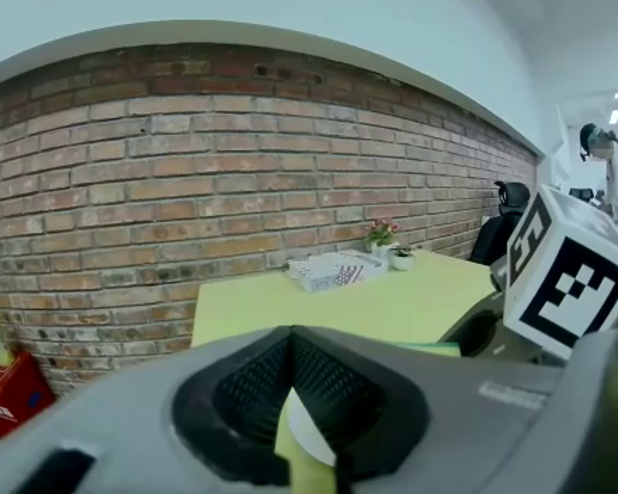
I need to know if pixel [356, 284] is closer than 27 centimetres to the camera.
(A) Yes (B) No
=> (B) No
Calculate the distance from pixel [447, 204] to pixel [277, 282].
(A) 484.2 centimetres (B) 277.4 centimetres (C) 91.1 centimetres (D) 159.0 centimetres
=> (C) 91.1 centimetres
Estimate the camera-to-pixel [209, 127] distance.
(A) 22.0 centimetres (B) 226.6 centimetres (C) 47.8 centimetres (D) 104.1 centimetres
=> (C) 47.8 centimetres
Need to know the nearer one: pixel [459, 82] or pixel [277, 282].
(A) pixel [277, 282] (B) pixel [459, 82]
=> (A) pixel [277, 282]
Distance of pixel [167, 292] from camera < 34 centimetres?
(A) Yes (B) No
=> (B) No
